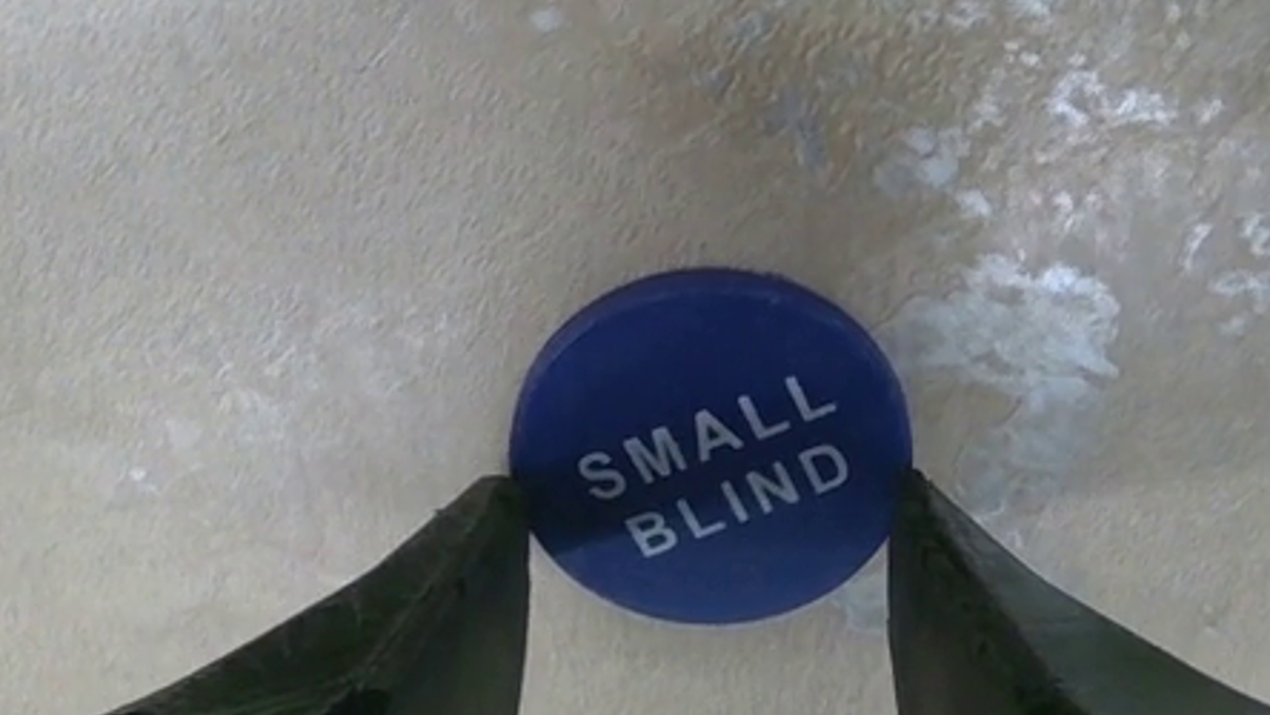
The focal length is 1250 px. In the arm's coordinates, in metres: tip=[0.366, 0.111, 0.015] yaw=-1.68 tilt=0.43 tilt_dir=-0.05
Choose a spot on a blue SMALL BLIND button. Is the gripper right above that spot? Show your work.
Blue SMALL BLIND button: at (710, 418)
Where the gripper would land: (713, 520)
Error right in the image ≈ 0.000 m
Error up in the image ≈ 0.014 m
Image right, in the arm's axes = (cos(yaw), sin(yaw)) = (cos(-1.68), sin(-1.68)) = (-0.109, -0.994)
Image up, in the arm's axes = (-sin(yaw), cos(yaw)) = (0.994, -0.109)
Move = error right × image right + error up × image up = 0.000 × (-0.109, -0.994) + 0.014 × (0.994, -0.109) = (0.014, -0.002) m
New position = tip + move = (0.366, 0.111) + (0.014, -0.002) = (0.380, 0.109) m
Length of the move = √(0.014² + (-0.002)²) = 0.014 m
Lined up (within 0.02 m)? 0.014 < 0.02, so yes
